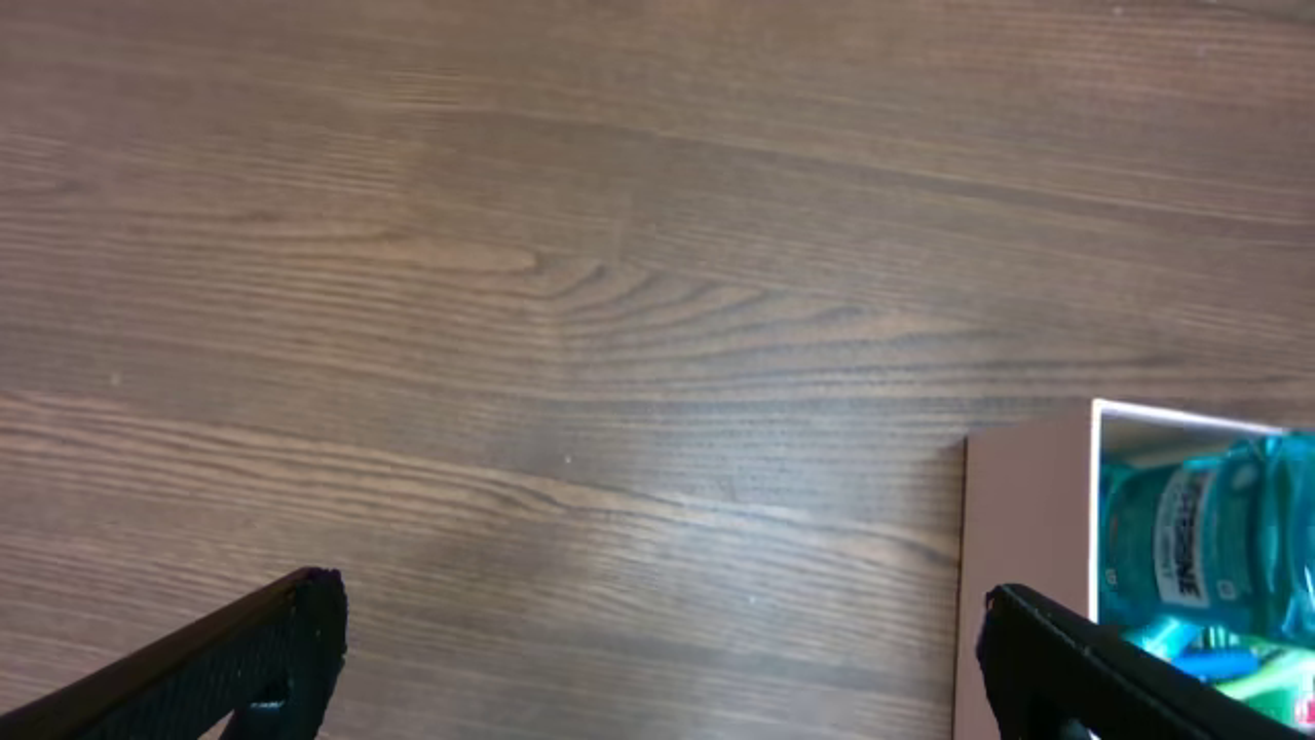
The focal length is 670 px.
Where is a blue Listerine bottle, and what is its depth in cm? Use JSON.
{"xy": [1207, 523], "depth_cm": 25.1}
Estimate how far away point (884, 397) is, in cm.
36.5
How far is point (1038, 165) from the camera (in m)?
0.408
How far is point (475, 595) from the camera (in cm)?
32.8
